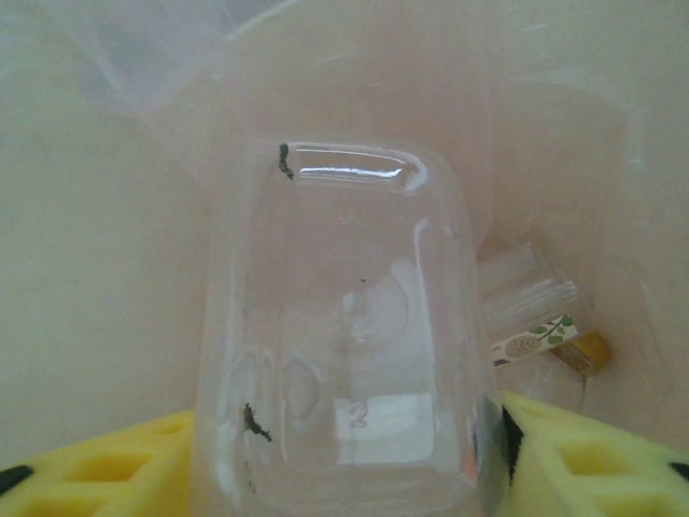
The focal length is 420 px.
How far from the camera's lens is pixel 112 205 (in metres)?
0.137

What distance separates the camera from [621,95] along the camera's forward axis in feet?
0.459

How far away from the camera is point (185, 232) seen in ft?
0.558

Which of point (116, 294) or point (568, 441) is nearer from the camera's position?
point (568, 441)

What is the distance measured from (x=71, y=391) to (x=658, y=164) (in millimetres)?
216

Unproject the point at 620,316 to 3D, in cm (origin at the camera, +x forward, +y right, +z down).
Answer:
(22.4, 15.0, 3.0)

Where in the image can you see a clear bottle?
[350, 322]

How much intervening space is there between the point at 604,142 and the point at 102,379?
0.204m

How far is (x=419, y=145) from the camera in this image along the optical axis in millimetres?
202

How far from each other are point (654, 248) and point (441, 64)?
0.415ft

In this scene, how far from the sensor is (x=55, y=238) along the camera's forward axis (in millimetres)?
124

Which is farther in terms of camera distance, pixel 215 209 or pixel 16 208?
pixel 215 209

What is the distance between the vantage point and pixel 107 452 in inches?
2.81

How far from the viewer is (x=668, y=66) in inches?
4.83

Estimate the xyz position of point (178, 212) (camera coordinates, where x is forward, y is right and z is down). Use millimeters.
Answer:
(161, -62, -18)

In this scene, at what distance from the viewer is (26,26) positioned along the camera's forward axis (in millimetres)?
92

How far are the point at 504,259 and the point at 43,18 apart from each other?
263mm
